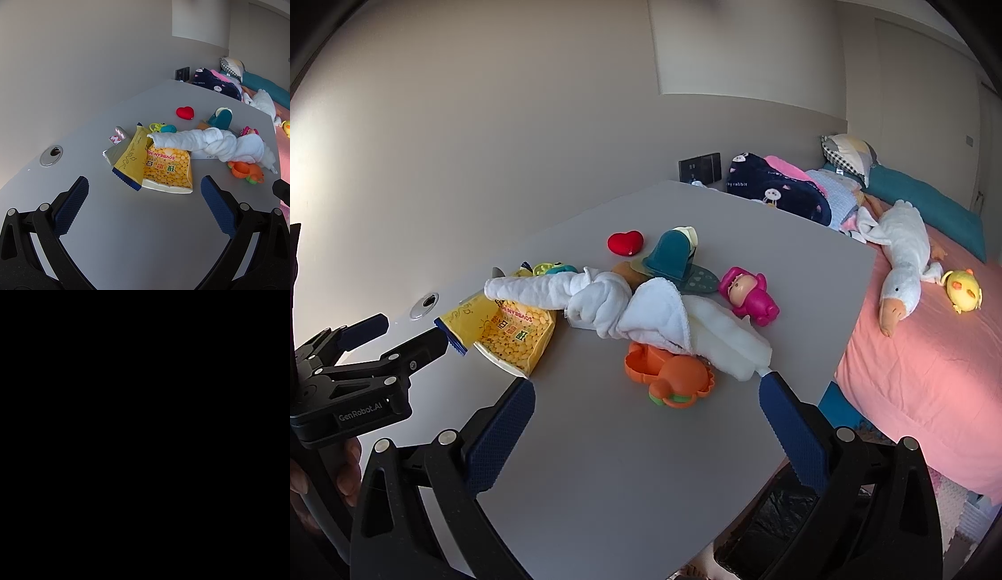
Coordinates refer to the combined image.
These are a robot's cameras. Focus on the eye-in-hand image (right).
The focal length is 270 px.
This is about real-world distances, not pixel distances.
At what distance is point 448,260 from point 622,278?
0.35 m

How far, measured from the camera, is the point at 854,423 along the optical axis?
2.440 ft

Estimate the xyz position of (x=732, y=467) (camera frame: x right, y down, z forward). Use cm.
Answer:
(5.7, 11.1, 15.2)

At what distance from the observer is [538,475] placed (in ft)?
0.51

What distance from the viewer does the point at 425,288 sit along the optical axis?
354 mm

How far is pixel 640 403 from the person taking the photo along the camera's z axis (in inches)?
7.83

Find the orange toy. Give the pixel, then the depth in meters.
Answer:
[668, 370], 0.188 meters

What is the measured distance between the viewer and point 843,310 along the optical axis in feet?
0.80

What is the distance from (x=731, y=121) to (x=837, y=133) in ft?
5.69

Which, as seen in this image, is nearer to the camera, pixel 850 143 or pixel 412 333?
pixel 412 333

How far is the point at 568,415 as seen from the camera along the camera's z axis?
195 mm

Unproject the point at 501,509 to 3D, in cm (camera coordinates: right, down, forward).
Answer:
(-10.4, 15.0, 13.2)

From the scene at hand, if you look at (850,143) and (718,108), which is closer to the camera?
(718,108)

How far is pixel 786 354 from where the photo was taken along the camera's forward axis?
0.21m

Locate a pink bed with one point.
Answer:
(935, 339)

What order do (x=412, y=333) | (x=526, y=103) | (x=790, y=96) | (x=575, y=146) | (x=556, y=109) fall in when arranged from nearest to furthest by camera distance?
(x=412, y=333)
(x=526, y=103)
(x=556, y=109)
(x=575, y=146)
(x=790, y=96)

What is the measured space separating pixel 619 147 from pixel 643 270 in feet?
1.16

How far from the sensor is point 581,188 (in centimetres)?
48.5

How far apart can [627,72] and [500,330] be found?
0.53m
